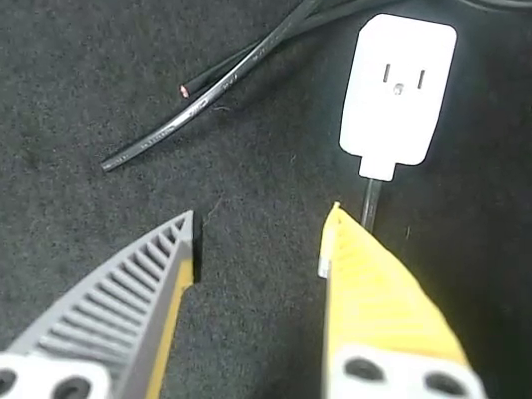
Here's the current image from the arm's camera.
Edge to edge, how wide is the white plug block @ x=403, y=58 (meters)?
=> 0.032
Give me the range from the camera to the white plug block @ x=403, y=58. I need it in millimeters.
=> 158
